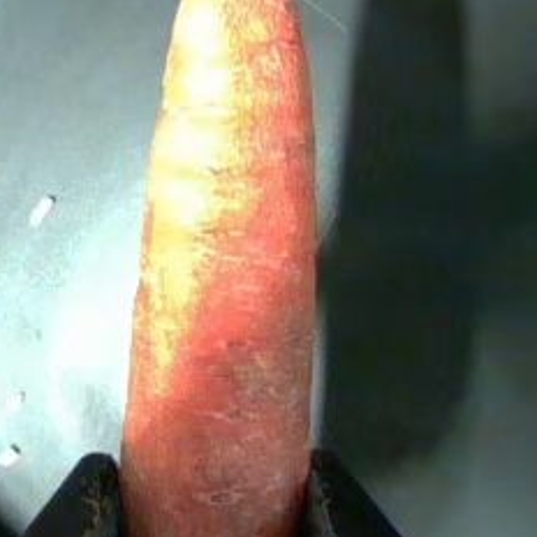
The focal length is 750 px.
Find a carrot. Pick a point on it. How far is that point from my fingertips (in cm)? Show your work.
Where the fingertips would meet: at (191, 494), depth ≈ 9.5 cm
Carrot: at (216, 450), depth ≈ 7.5 cm
Forward = object depth - fingertip depth = 7.5 - 9.5 = -2.0 cm
Right of the fingertips ≈ 0.3 cm
Down from the fingertips ≈ -1.2 cm
Total distance = sqrt(forward^2 + right^2 + down^2) = sqrt((-2.0)^2 + 0.3^2 + (-1.2)^2) = 2.4 cm
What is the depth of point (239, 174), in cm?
7.8
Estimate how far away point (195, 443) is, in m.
0.075
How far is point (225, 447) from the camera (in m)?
0.075
